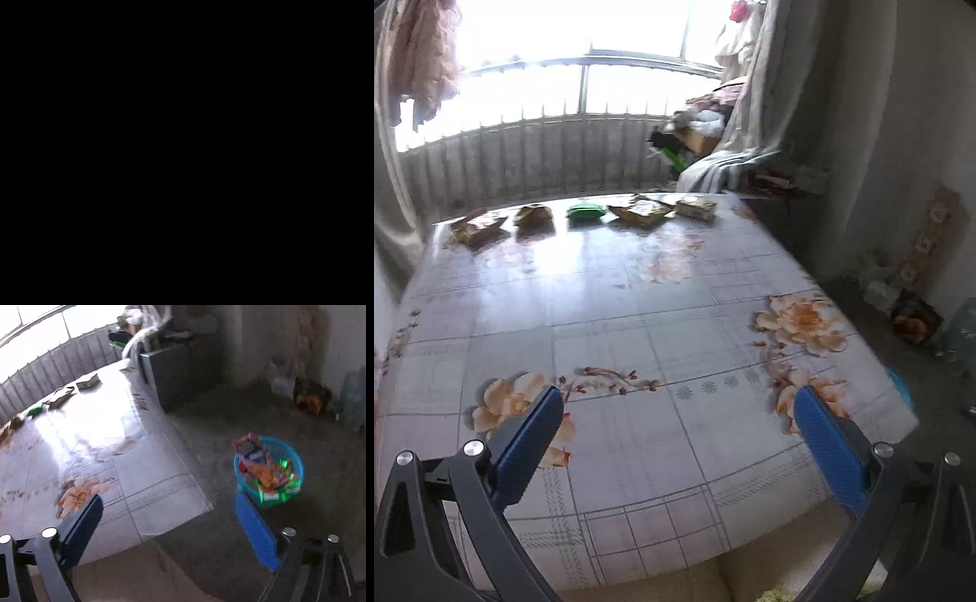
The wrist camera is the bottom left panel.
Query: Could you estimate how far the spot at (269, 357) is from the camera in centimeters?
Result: 119cm
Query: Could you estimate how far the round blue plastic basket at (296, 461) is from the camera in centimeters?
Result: 51cm
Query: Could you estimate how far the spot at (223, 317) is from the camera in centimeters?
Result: 92cm
